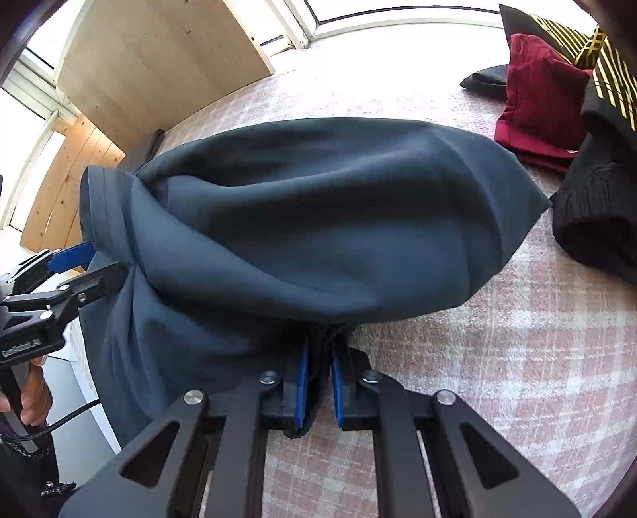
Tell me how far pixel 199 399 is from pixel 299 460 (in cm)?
8.4

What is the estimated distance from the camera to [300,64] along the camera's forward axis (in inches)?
9.54

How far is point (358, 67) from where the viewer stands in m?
0.191

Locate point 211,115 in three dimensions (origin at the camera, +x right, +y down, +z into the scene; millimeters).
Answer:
(-163, -228, 295)

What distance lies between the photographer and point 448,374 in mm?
95

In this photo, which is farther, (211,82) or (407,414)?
(211,82)

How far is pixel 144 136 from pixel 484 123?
63.5 centimetres

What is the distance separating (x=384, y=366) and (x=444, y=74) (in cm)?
23.7

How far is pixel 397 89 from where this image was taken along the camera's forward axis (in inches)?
6.33

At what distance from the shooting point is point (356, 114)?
6.59 inches

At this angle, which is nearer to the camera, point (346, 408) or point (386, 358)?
point (346, 408)

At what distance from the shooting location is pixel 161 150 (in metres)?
0.353

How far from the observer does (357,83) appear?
0.182 meters

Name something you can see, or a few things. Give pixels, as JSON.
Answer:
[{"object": "dark navy garment", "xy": [311, 215]}]

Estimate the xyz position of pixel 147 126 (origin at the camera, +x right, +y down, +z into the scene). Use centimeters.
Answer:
(-37.9, -31.1, 37.9)

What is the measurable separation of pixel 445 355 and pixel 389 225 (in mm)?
68

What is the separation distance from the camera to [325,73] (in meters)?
0.210

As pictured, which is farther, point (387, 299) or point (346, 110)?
point (346, 110)
